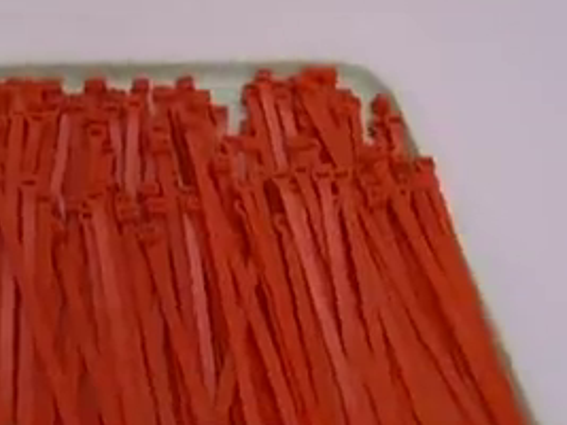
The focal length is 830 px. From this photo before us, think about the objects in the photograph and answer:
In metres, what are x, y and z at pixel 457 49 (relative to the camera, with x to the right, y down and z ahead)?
(0.101, -0.096, 0.510)

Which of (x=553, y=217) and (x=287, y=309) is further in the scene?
(x=553, y=217)

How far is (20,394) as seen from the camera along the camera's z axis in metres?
0.297

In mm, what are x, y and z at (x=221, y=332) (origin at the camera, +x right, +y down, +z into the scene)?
(-26, 49, 335)

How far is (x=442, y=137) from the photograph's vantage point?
45.3 cm

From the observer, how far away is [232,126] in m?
0.425

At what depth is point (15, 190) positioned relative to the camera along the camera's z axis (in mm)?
357

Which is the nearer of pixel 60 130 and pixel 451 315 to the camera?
pixel 451 315

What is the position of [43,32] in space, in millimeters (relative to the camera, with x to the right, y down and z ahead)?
(-135, -101, 455)

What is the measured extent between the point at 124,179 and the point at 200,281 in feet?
0.225

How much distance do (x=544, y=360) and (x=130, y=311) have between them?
177 mm

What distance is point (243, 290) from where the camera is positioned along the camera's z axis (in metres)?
0.345

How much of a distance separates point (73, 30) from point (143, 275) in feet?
0.611

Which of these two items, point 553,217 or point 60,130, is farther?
point 553,217

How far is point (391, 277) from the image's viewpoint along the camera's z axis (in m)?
0.367

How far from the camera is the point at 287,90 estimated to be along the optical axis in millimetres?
447

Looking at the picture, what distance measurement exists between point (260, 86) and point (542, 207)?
0.154 meters

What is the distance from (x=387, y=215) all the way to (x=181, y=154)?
10.2 centimetres

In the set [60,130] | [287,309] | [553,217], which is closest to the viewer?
[287,309]

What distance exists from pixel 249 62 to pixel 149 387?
0.204m

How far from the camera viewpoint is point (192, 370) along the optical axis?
1.037 feet

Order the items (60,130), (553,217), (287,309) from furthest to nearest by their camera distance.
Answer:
1. (553,217)
2. (60,130)
3. (287,309)

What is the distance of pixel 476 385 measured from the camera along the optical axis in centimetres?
34.1
